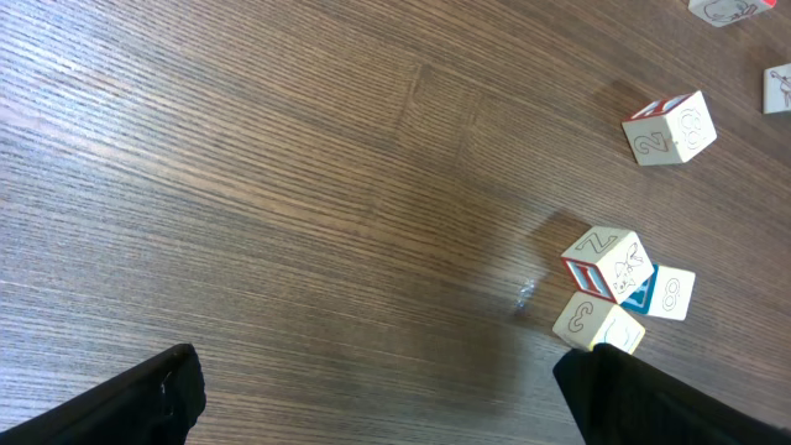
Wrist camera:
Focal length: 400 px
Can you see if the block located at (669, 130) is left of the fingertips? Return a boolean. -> False
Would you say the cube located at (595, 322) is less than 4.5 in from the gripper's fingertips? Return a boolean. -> False
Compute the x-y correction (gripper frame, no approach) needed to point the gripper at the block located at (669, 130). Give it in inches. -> Right 5.9 in, up 0.9 in
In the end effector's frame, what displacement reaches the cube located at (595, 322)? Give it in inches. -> Right 4.3 in, down 2.9 in, forward 4.1 in
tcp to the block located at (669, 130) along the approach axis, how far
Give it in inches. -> 5.8 in
